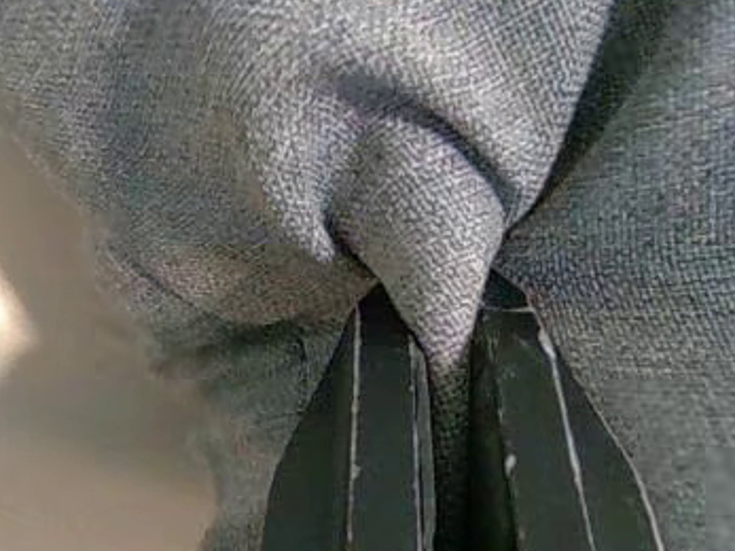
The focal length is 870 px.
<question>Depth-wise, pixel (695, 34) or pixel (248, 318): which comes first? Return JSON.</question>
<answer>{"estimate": "pixel (695, 34)"}</answer>
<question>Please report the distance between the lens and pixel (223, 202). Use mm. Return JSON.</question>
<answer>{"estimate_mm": 92}</answer>
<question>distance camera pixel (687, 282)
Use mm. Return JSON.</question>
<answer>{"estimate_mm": 91}</answer>
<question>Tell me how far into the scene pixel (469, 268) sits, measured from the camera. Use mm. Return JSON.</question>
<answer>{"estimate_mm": 87}</answer>
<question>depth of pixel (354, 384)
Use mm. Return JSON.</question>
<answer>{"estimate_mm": 80}</answer>
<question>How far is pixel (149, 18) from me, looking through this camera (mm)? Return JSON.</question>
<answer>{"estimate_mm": 83}</answer>
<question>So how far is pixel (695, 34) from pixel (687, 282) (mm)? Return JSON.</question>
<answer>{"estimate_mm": 25}</answer>
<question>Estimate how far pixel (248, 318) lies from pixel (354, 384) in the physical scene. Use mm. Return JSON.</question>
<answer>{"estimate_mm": 30}</answer>
